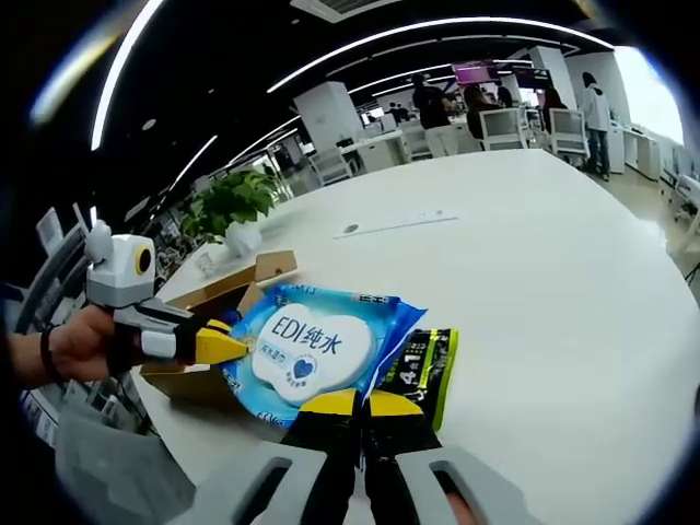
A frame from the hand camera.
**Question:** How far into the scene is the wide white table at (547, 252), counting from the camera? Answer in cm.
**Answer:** 25.7 cm.

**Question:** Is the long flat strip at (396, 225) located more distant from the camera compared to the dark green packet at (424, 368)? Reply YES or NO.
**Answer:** YES.

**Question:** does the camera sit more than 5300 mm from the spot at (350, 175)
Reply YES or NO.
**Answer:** NO.

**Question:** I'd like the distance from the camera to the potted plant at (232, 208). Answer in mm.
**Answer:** 645 mm.

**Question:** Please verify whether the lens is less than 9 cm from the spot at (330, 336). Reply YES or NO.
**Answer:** NO.

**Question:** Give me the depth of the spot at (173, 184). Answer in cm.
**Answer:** 417.5 cm.

